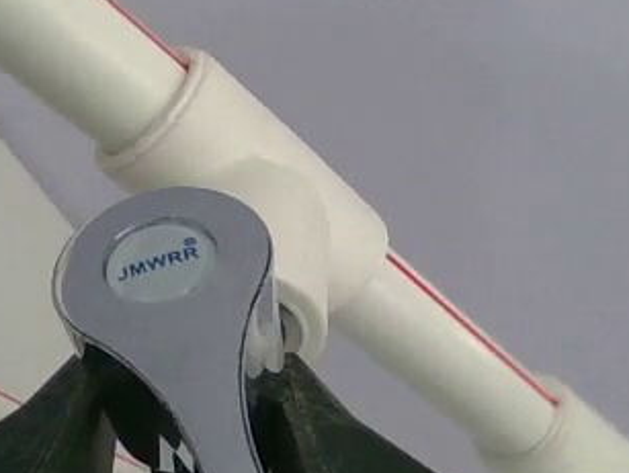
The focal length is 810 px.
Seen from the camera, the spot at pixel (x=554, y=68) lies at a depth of 589 mm.
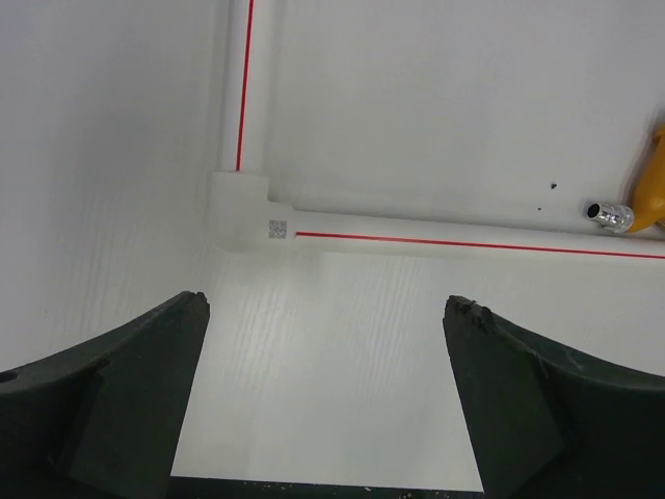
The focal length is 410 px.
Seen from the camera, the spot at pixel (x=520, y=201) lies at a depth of 321 mm.
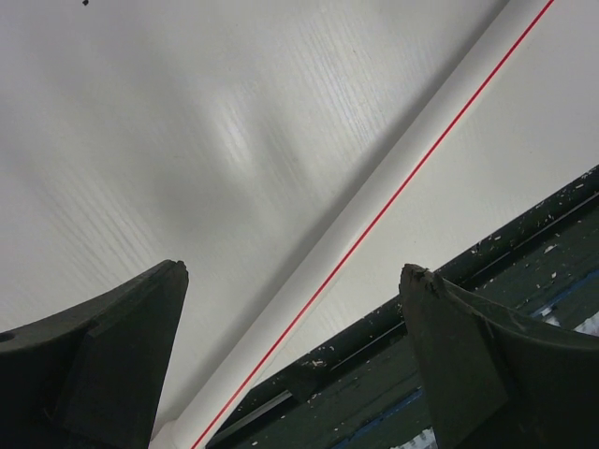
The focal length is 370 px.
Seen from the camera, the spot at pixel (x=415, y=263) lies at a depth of 269 mm.
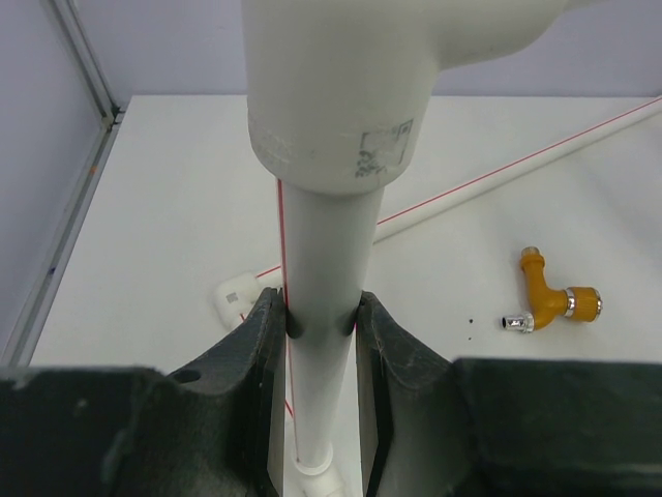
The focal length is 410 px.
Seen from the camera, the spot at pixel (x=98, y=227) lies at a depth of 500 mm.
